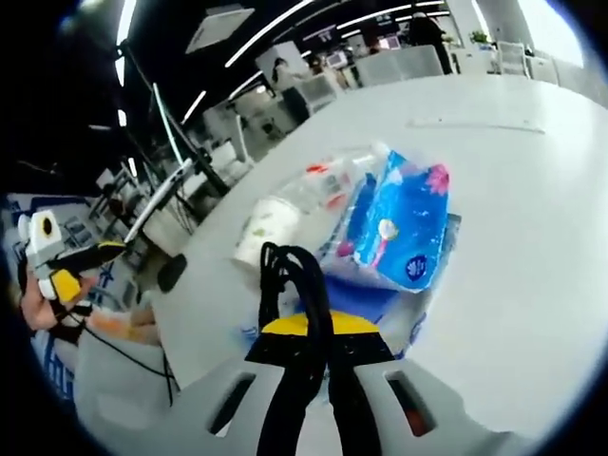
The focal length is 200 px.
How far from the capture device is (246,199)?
43.5 centimetres

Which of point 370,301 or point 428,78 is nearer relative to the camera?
point 370,301

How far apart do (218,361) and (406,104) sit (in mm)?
655

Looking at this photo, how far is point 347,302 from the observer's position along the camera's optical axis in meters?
0.153

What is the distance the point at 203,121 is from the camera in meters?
3.728

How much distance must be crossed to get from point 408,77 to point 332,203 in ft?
2.897

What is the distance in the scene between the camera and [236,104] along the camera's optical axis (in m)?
3.764

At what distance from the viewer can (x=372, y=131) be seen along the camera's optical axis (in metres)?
0.384

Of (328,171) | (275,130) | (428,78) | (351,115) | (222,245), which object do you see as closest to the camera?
(328,171)

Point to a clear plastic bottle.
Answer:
(328,180)

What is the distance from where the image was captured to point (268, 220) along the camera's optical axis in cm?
21.4

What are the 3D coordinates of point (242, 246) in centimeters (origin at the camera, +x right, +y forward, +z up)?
(-7.4, 20.3, -2.5)

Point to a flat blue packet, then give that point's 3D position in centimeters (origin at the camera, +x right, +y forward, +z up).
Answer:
[367, 296], at (4.3, 14.9, -5.9)

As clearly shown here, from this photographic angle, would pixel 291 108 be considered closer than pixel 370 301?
No

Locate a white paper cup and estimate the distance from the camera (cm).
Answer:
(263, 227), 21.0 cm

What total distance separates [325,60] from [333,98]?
4.374ft

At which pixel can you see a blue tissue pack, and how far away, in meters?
(405, 228), 0.155 meters

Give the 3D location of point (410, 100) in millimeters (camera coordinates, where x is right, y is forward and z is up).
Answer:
(278, 446, 349)

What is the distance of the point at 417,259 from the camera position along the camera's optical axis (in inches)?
5.24

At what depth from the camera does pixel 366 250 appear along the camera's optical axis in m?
0.139

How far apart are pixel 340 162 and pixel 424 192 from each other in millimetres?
111
